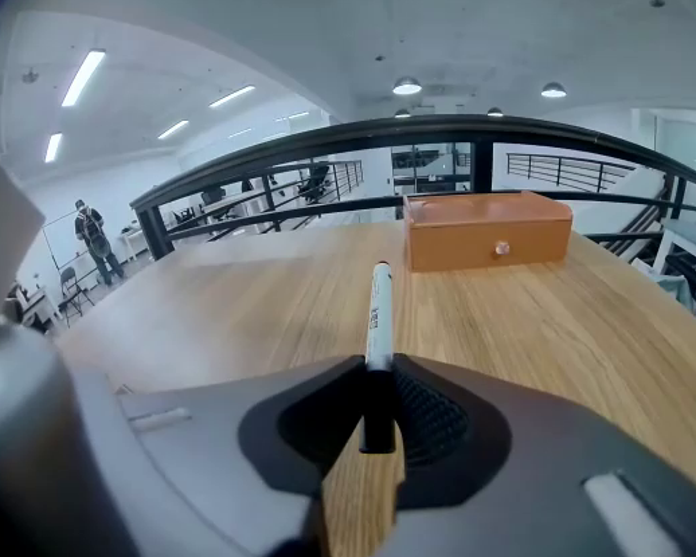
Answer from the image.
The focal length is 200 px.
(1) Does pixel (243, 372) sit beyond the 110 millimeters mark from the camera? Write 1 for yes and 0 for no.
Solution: 1
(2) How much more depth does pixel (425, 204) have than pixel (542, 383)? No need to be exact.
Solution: 208 millimeters
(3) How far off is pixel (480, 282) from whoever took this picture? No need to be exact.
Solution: 218 millimeters
